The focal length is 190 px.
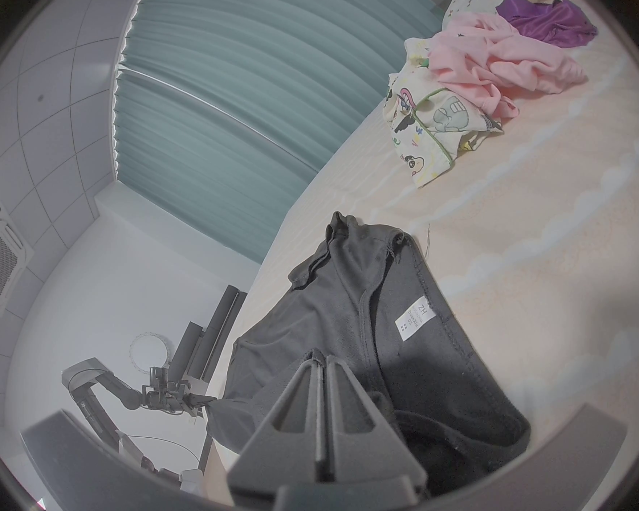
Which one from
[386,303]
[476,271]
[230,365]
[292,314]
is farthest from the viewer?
[230,365]

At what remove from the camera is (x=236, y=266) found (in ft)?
7.83

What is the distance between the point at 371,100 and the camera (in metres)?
1.09

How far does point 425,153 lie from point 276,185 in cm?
170.9

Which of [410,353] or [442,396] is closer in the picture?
[442,396]

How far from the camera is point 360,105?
113.1 cm

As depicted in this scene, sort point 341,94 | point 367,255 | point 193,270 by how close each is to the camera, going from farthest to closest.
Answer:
point 193,270 > point 341,94 > point 367,255

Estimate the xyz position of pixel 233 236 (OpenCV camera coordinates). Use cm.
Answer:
(-110.3, -25.4, 228.0)

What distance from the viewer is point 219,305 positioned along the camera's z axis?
6.819 feet

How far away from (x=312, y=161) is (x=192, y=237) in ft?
5.99

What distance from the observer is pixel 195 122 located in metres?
1.28

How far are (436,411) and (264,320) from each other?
42.4 cm

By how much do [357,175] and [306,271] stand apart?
0.886 ft

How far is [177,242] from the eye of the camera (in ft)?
6.75

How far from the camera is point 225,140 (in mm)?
1418

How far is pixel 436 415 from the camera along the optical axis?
7.3 centimetres

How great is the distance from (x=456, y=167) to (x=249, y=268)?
2.58m

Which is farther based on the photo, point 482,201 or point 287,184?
point 287,184

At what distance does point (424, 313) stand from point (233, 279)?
251.9 cm

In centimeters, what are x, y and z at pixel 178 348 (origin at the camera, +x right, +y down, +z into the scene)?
(-157.5, 102.4, 163.7)

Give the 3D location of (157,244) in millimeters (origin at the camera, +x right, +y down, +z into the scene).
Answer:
(-2050, -163, 1924)

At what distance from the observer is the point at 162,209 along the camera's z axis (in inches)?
81.22

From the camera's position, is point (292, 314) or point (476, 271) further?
point (292, 314)
